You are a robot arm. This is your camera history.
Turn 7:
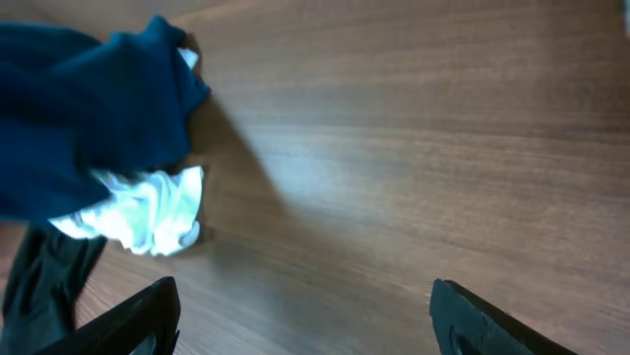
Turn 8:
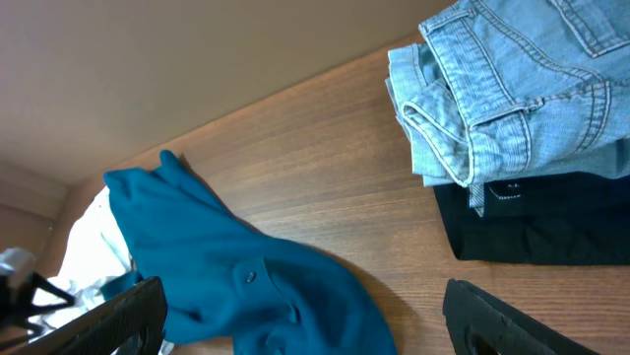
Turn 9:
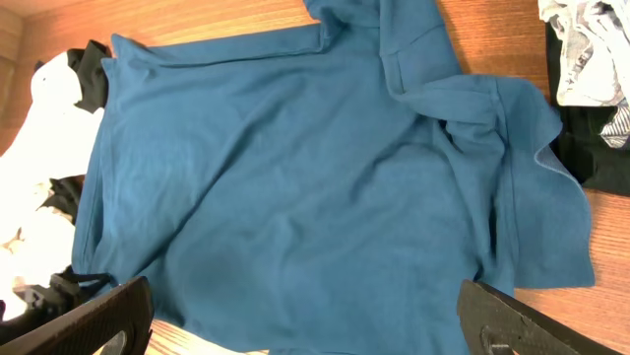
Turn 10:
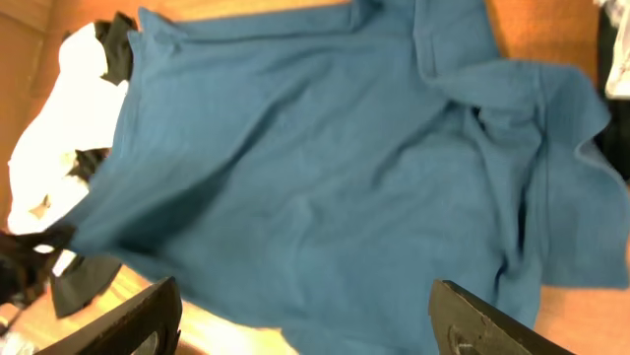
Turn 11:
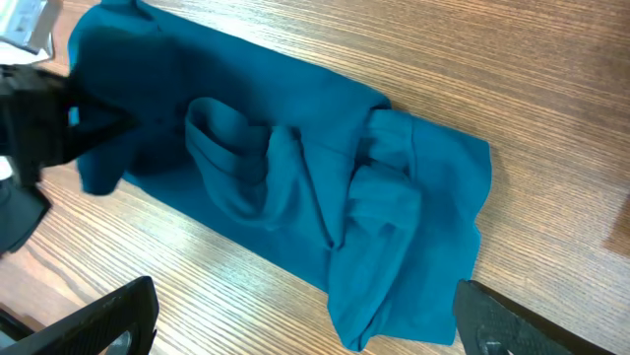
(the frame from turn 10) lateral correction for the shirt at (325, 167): Right
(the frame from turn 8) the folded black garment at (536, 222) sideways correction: Right: 7.3 inches
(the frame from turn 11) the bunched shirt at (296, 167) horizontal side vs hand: Left
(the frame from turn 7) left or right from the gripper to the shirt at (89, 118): Left
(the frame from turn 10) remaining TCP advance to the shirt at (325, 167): 11.9 inches
